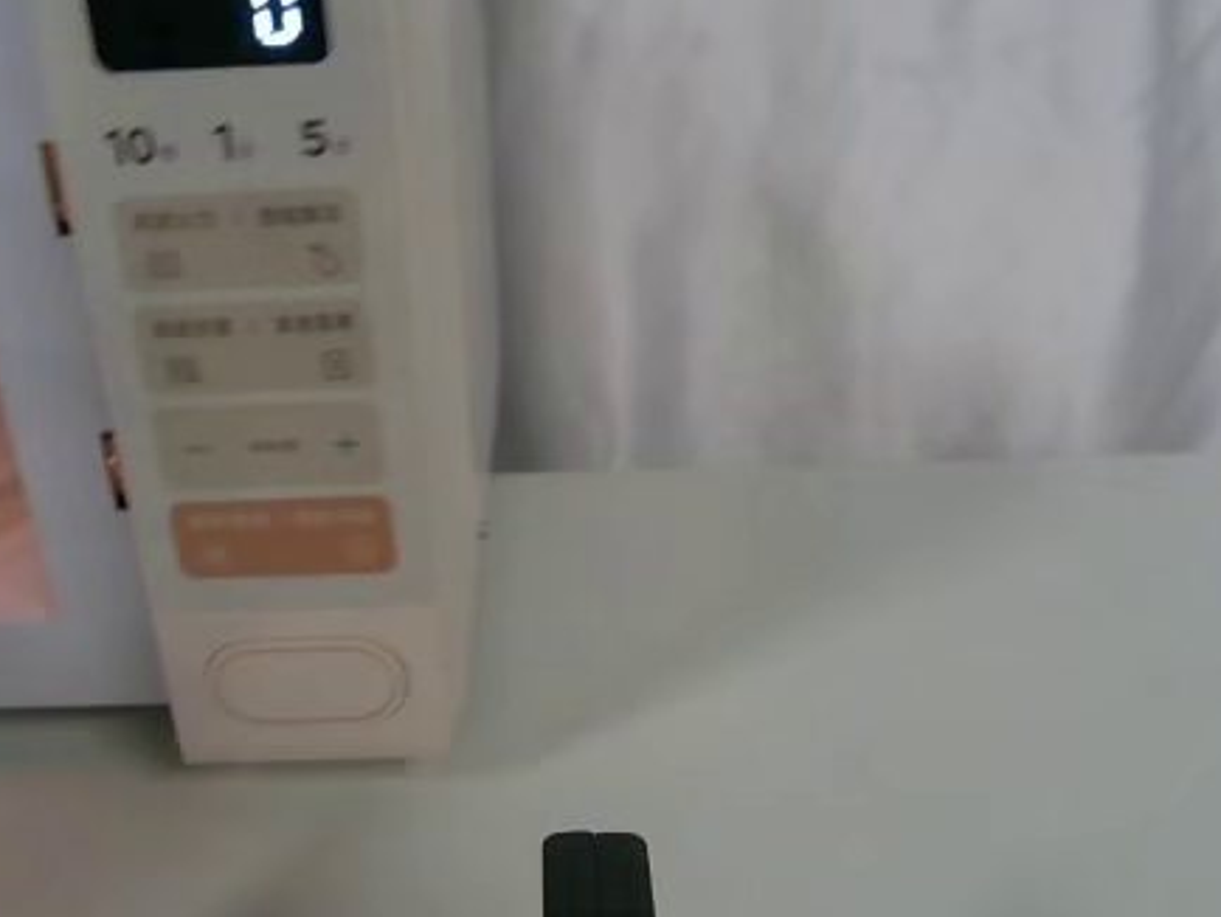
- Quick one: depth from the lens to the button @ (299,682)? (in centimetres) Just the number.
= 31.0
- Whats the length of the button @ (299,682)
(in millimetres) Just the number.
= 55
